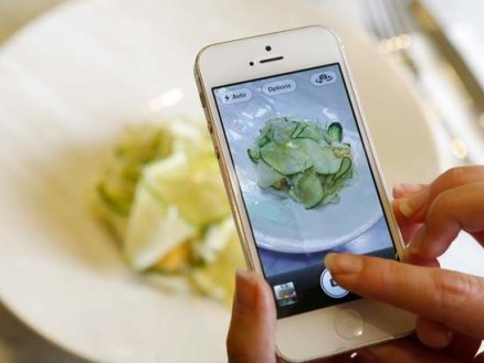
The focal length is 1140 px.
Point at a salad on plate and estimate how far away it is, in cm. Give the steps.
Location: (171, 206)
Endpoints: (134, 127), (216, 297)
Apparent size = sqrt((216 - 134)^2 + (297 - 127)^2) = 189 px
True size: about 9.3 cm
Depth = focal length * true size / apparent size = 1140 * 9.3 / 189 = 56.1 cm
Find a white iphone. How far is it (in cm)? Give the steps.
Location: (301, 182)
Endpoints: (261, 36), (347, 351)
Apparent size = sqrt((347 - 261)^2 + (351 - 36)^2) = 327 px
True size: about 12.5 cm
Depth = focal length * true size / apparent size = 1140 * 12.5 / 327 = 43.6 cm
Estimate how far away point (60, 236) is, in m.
0.53
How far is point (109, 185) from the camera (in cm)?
55.9
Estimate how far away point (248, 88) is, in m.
0.45
